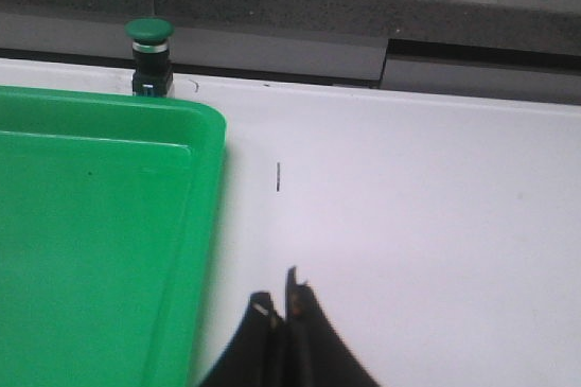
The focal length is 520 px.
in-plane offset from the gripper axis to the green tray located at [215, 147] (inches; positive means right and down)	[-1.8, 1.3]
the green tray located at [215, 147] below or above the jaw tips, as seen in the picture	above
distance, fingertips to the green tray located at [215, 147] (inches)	10.4
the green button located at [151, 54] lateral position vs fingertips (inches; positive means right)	-4.0
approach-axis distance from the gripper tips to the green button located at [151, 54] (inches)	12.9
